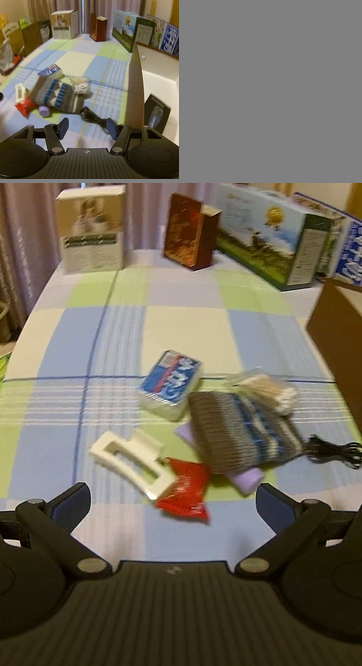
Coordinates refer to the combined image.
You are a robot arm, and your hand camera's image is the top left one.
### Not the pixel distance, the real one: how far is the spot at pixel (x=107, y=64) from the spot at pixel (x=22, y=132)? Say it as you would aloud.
thirty-nine centimetres

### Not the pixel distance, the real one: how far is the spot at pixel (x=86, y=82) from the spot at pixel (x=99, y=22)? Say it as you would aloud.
thirty-eight centimetres

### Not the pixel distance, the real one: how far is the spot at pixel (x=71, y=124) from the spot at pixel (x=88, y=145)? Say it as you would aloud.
seven centimetres

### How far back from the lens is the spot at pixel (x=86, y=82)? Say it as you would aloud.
twenty-nine centimetres

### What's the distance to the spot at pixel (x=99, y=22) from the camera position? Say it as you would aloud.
forty-seven centimetres

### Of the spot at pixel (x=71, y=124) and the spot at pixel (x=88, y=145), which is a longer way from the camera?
the spot at pixel (x=71, y=124)

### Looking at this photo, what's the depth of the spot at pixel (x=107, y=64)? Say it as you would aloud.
forty-one centimetres

